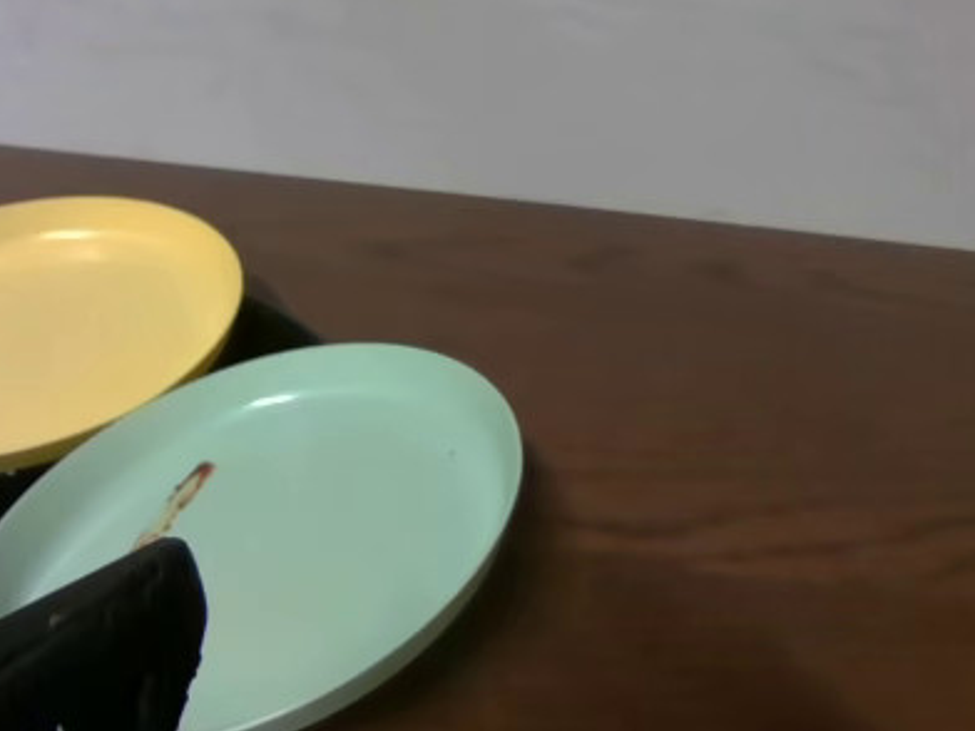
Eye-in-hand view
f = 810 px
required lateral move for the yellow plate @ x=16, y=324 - left
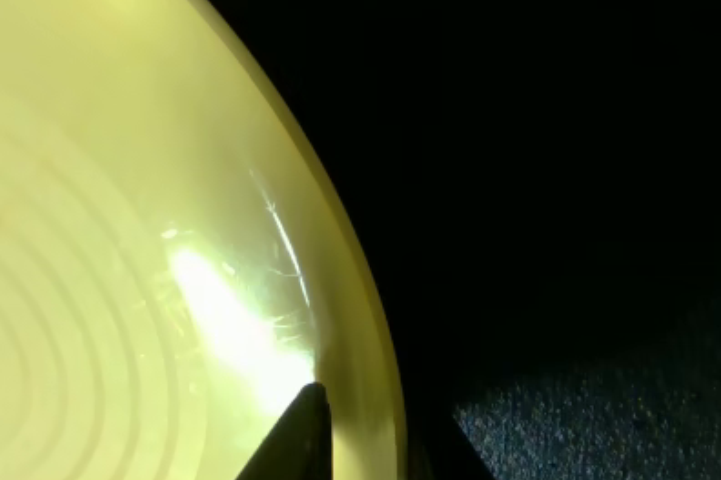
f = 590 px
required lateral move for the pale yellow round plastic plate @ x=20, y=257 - left
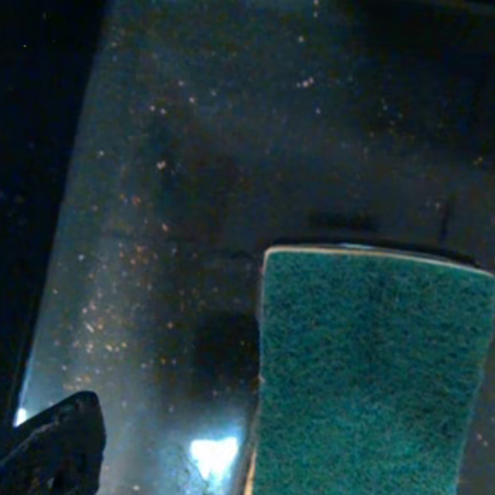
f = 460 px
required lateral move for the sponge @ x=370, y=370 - right
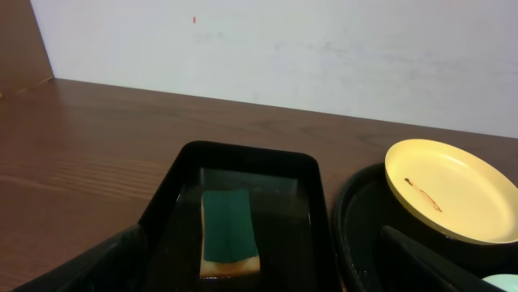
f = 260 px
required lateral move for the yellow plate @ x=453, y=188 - right
